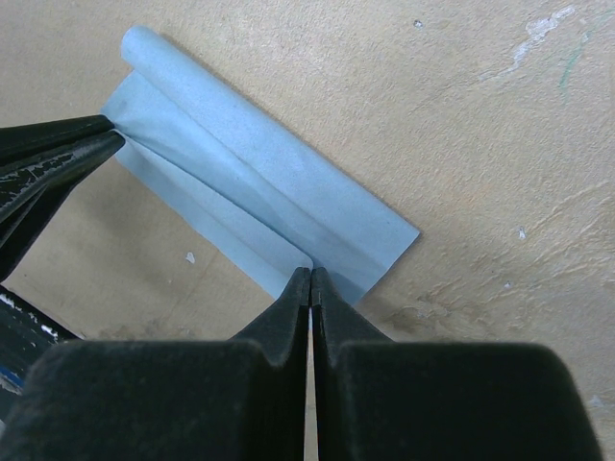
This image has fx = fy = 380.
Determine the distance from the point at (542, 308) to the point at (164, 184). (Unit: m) 0.167 meters
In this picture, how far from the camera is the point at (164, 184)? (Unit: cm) 17.7 centimeters
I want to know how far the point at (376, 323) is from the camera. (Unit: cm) 16.1 centimeters
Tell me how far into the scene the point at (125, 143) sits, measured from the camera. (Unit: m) 0.174 meters
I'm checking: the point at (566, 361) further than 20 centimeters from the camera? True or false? False
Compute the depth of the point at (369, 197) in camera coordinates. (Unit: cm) 14.4 centimeters
